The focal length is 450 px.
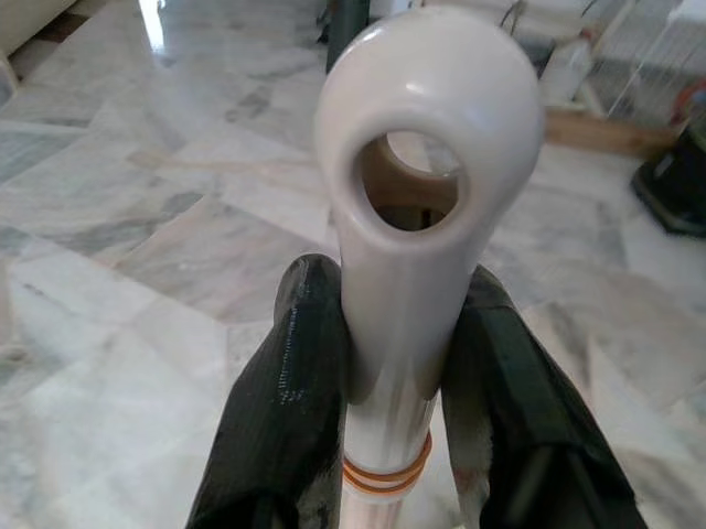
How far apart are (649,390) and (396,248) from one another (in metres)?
1.136

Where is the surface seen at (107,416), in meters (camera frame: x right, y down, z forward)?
(-0.443, 0.272, 0.786)

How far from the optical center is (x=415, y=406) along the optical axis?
94 mm

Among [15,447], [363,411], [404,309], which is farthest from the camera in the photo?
[15,447]

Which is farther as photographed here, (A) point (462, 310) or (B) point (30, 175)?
(B) point (30, 175)

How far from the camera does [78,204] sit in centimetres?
105.4

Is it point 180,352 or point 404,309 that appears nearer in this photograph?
point 404,309

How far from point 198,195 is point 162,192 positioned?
0.086 metres

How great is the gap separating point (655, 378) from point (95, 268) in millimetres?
1249

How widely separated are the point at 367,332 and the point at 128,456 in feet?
2.769

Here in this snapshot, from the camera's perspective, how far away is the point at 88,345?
2.798 feet

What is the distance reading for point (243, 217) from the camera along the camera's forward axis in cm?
110.6

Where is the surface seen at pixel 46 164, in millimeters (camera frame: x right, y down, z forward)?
(-782, -246, 1118)

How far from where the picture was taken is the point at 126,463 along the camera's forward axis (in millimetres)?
745

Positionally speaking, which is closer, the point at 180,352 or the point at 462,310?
the point at 462,310

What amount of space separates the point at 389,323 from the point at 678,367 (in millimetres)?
1223

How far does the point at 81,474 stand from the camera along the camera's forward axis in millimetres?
722

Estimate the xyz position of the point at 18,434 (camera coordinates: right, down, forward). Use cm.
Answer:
(-57.1, 28.9, 74.8)

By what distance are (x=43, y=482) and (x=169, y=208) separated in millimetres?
614

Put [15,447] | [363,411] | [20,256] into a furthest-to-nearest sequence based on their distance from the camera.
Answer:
1. [20,256]
2. [15,447]
3. [363,411]

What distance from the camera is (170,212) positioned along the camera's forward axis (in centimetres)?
108.1

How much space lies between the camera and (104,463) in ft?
2.426

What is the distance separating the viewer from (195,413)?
807mm
